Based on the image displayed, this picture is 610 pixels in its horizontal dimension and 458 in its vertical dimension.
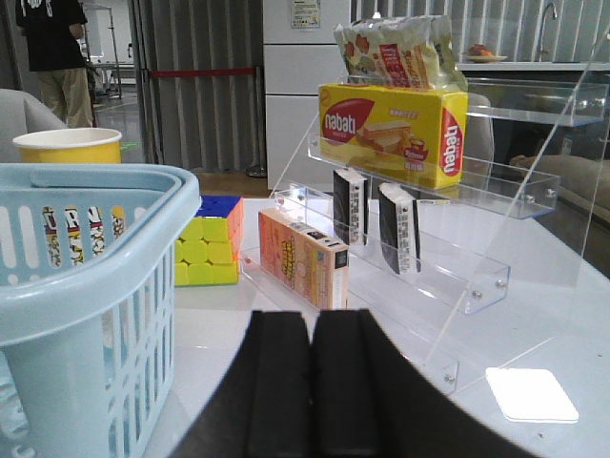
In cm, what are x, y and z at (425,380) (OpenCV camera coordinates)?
(2.2, 2.9, 8.4)

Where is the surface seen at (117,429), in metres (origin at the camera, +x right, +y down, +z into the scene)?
(-0.107, 0.122, 0.274)

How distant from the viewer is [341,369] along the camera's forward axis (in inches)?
3.61

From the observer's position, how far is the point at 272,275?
590mm

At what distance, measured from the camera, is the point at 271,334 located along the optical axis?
10.2 centimetres

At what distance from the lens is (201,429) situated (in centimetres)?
7.3

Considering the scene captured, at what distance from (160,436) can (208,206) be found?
0.29 metres

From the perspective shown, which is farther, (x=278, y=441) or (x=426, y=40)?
(x=426, y=40)

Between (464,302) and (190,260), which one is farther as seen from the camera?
(190,260)

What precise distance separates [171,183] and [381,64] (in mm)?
297

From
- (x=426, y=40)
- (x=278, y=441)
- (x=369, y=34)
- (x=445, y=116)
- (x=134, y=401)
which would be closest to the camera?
(x=278, y=441)

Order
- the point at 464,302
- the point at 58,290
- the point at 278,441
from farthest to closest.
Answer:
1. the point at 464,302
2. the point at 58,290
3. the point at 278,441

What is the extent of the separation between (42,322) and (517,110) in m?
0.42

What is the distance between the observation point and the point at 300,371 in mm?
90

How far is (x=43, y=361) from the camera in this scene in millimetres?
207

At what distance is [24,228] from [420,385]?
0.40 m

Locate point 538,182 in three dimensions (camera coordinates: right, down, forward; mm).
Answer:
(195, -29, 390)

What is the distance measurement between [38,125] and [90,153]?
127.7 cm

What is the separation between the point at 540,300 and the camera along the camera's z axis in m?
0.56

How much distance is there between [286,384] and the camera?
0.09 metres

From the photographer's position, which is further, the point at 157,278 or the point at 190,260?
the point at 190,260

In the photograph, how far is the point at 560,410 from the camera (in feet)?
1.26
